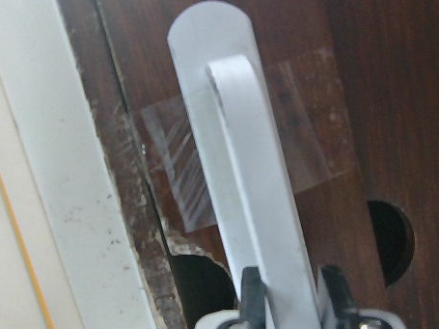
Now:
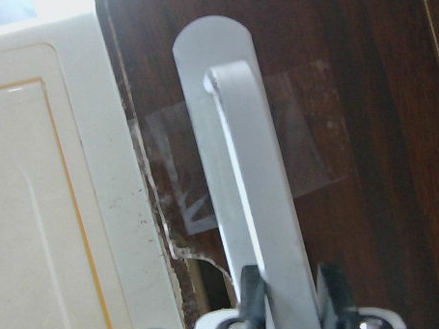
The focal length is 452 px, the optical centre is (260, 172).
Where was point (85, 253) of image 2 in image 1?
[30, 286]
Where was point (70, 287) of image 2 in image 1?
out of view
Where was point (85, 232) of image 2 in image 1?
[29, 256]
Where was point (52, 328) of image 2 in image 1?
out of view
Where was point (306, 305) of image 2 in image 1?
moved
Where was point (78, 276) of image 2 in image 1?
[22, 318]
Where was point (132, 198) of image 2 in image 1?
[97, 208]
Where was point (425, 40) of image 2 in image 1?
out of view
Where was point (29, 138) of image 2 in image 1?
out of view
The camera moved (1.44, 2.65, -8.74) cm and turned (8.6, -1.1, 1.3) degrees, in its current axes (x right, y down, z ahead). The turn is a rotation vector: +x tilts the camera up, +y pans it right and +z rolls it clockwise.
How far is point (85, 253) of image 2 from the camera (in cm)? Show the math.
Match in image 1: (30, 286)
Lens distortion: small
Without the rotation = (30, 286) rotated by (-8.6, 1.1, -1.3) degrees = (33, 366)
Shift in y = 366 - 253 = 113 px
Pixels from centre = 366 - 172 = 194 px
Depth = (focal length * move down - pixels from centre * move ahead) / shift = (452 * 2.65 - 194 * (-8.74)) / 113 = (1197.8 - (-1695.56)) / 113 = 2893.36 / 113 = 25.6 cm
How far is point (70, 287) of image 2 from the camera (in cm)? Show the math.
Match in image 1: out of view, so can't triangulate
Depth by eye: about 25.5 cm
